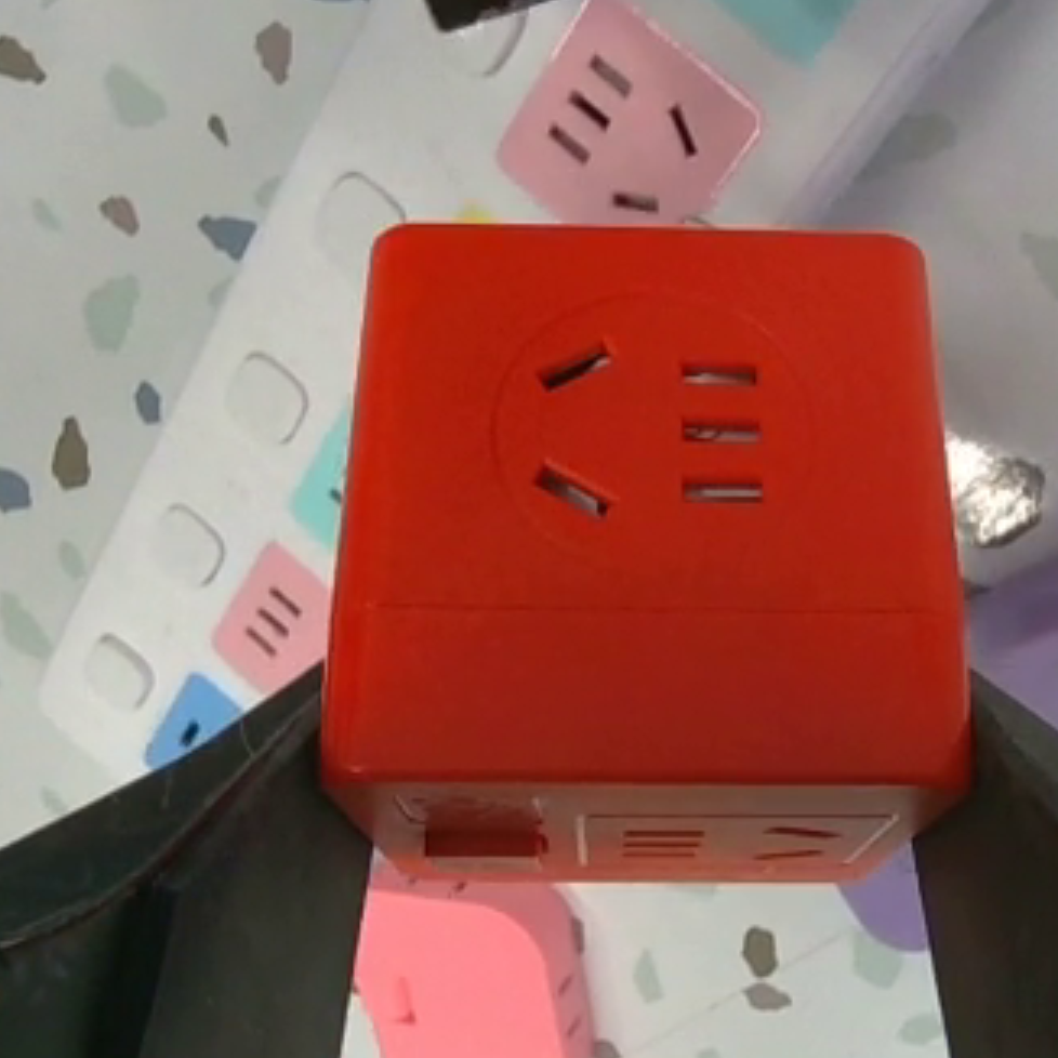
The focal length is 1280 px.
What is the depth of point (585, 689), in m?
0.113
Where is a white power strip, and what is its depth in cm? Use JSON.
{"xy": [731, 79], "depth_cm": 18.8}
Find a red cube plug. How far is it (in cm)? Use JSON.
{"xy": [650, 605], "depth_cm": 11.7}
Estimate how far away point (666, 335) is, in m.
0.130
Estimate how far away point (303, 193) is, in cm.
22.2
